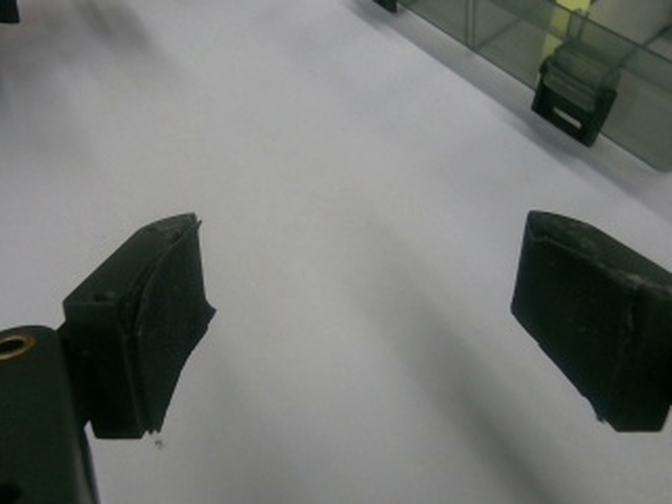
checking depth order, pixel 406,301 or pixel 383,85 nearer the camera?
Pixel 406,301.
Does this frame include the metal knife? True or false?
False.
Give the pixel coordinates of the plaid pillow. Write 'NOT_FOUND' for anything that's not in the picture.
NOT_FOUND
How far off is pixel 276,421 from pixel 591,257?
110 mm.
